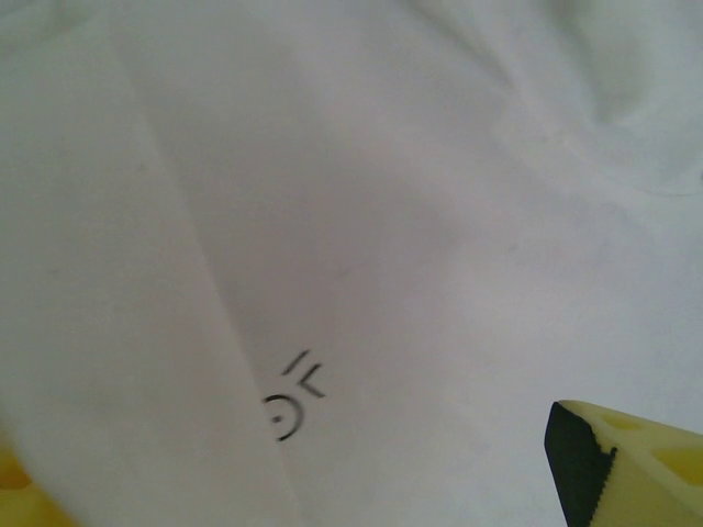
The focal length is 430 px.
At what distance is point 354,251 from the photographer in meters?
0.117

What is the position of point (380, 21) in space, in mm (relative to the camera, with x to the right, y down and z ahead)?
(9, -61, 108)

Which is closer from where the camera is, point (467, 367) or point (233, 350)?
point (233, 350)

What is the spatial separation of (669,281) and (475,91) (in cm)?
13.4

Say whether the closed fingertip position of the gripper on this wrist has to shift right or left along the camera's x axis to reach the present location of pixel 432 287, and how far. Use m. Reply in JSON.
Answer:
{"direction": "right", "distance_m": 0.025}

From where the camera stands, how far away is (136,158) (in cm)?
9.1

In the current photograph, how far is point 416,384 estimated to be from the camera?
135 millimetres

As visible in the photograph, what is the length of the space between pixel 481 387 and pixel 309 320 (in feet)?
0.232

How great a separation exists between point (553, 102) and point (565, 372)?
10.0 centimetres

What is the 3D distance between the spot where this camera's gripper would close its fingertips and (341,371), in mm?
29

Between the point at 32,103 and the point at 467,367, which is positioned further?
the point at 467,367

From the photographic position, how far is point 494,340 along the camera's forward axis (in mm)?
146

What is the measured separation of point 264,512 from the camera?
4.73 inches

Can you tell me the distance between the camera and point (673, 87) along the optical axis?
163 mm

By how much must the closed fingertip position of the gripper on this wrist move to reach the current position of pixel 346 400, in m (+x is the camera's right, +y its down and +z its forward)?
(-0.001, 0.005, 0.031)

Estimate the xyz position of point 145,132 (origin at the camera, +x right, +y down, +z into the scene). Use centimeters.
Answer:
(-4.2, -2.8, 9.0)

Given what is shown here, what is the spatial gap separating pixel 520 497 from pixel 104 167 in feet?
0.597

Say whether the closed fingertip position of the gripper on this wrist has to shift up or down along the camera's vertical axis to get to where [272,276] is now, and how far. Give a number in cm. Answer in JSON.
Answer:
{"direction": "up", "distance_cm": 3.2}

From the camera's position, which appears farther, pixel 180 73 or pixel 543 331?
pixel 543 331

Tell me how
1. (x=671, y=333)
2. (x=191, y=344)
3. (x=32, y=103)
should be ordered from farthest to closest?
1. (x=671, y=333)
2. (x=191, y=344)
3. (x=32, y=103)

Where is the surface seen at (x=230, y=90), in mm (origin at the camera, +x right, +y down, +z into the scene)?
(-26, -39, 96)

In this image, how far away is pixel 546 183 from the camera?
14.3 cm

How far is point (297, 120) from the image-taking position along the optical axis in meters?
0.104

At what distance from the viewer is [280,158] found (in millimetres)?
104

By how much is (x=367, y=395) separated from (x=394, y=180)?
0.063 meters

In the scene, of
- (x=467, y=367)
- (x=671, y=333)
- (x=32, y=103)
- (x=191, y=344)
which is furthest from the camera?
(x=671, y=333)
